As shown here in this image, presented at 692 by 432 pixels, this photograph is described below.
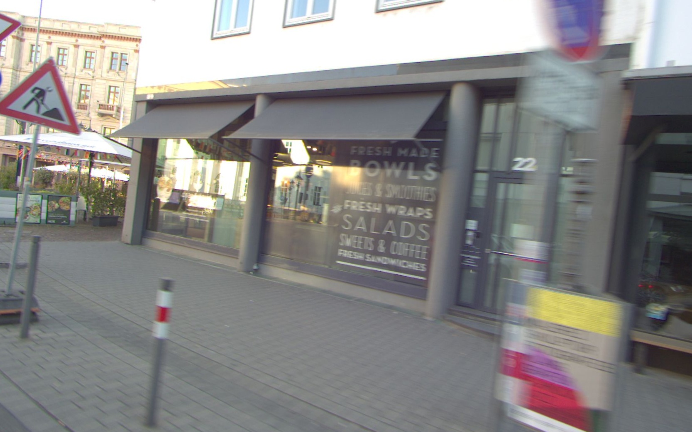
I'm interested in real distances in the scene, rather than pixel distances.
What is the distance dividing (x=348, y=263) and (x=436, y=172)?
2414 mm

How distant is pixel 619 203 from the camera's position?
218 inches

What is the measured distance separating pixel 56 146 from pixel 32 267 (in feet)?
25.4

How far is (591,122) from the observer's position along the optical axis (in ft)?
5.30

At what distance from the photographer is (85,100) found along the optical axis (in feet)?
139

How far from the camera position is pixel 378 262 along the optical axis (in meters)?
7.78

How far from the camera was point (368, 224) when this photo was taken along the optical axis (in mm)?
7957

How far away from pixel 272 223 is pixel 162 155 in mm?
4868

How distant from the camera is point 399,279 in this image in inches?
297

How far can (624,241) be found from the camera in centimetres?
540

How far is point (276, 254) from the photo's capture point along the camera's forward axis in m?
9.08

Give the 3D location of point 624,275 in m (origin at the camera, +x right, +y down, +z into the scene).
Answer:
(3.69, 0.76, 5.40)

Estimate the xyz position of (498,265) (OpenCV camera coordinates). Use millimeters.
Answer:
(2548, 806, 6798)

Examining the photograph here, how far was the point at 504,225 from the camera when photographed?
6809 mm

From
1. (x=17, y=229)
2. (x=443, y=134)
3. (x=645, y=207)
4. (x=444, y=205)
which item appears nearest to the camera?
(x=645, y=207)

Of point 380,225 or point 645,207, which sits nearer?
point 645,207

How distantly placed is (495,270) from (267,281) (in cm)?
440

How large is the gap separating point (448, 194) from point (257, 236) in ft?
14.6

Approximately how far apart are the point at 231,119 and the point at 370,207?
144 inches

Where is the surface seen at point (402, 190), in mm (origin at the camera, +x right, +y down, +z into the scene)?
(1058, -450, 7630)

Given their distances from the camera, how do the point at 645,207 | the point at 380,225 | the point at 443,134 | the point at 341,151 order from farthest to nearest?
the point at 341,151, the point at 380,225, the point at 443,134, the point at 645,207

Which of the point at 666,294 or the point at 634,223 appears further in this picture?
the point at 666,294

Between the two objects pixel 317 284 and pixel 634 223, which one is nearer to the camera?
pixel 634 223
